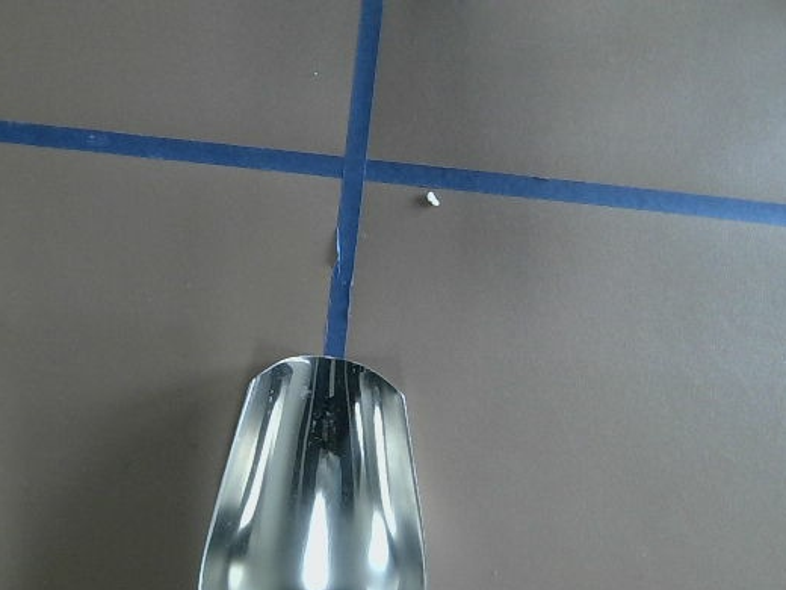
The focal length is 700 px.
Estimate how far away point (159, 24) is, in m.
0.323
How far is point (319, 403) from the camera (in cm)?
32.1
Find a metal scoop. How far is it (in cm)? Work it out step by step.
Pixel: (312, 578)
Edges: (210, 526), (424, 557)
Apparent size = √((424 - 210)² + (557 - 526)²) = 216 px
Physical size ≈ 9.8 cm
Depth = focal length × physical size / apparent size = 700 × 9.8 / 216 = 31.8 cm
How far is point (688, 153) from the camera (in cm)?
33.0
